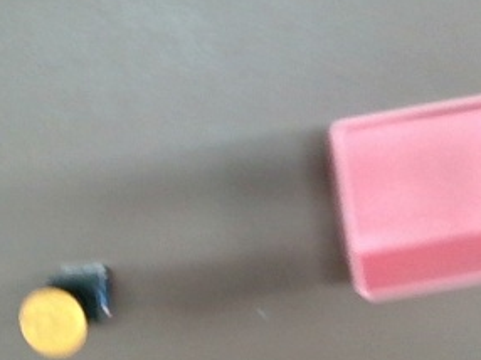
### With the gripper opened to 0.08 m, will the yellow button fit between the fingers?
yes

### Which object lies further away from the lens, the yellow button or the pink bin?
I'd go with the pink bin.

